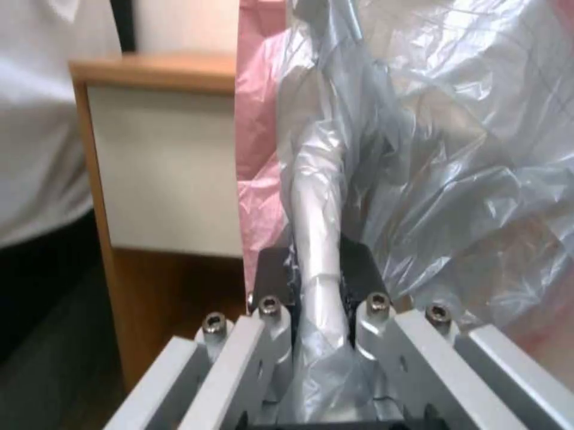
From the camera, how far is the spot at pixel (108, 270) (inches)?

Its depth is about 15.1 inches.

The spot at pixel (45, 97) and the spot at pixel (78, 269): which is further from the camera?

The spot at pixel (78, 269) is further.

Which is closest to the camera between the spot at pixel (131, 227) and the spot at pixel (362, 182)?

The spot at pixel (362, 182), by the look of it.

how far apart the spot at pixel (113, 394) and the spot at pixel (78, 269)
Measure in inches.

roughly 7.4 inches

